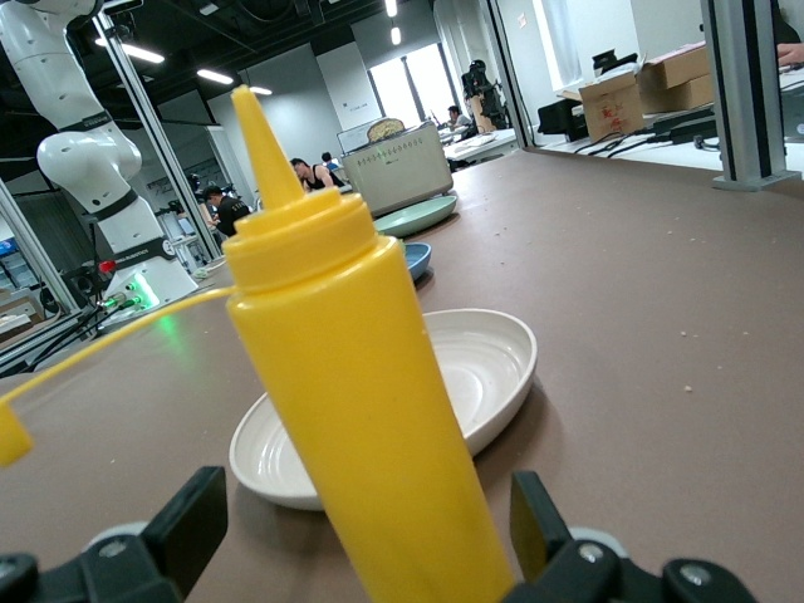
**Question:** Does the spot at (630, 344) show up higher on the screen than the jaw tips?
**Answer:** yes

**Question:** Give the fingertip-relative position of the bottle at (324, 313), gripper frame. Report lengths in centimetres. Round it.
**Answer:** 1 to the left / 6 up / 5 back

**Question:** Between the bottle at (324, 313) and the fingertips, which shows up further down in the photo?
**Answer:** the fingertips

